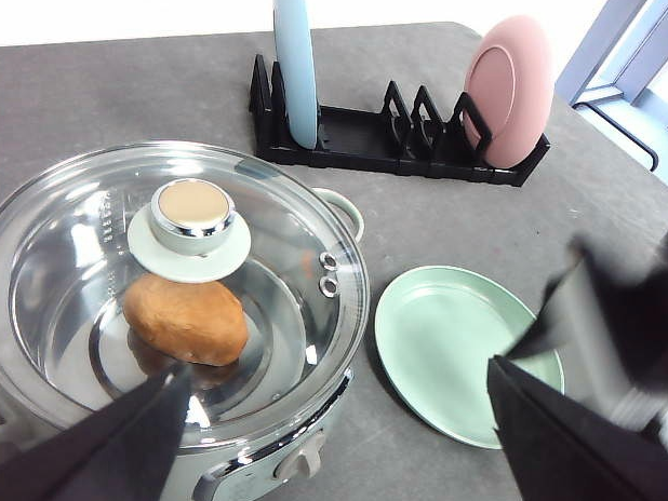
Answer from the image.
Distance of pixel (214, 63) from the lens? 75.5cm
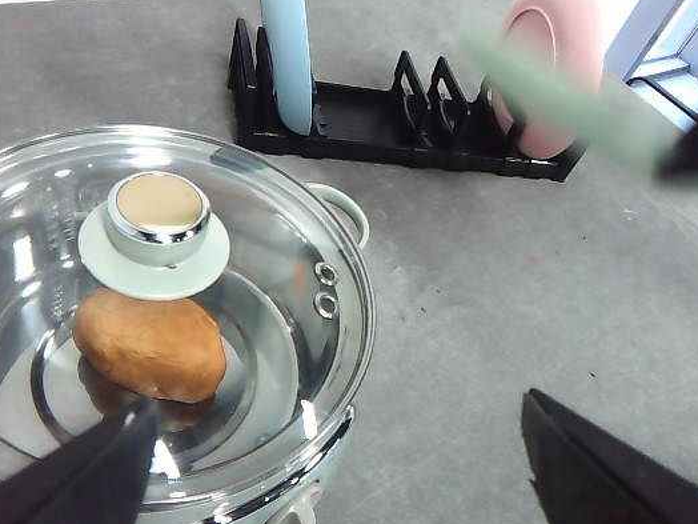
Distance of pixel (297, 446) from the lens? 29.6cm
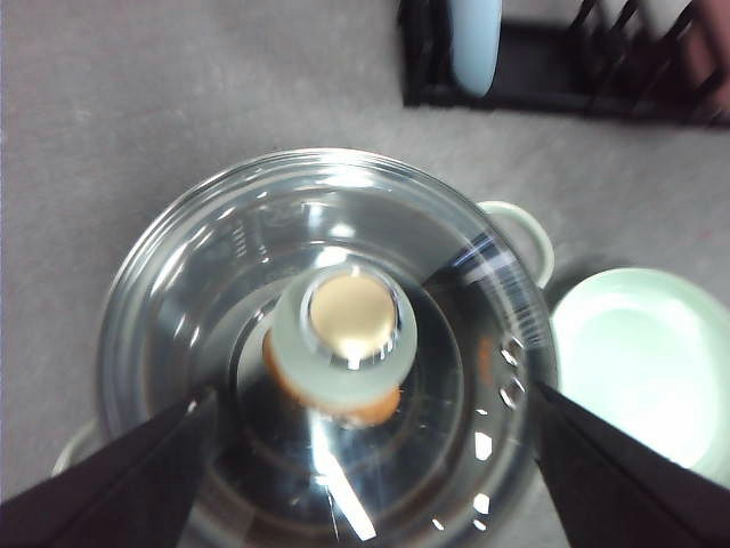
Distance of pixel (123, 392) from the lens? 26.0cm
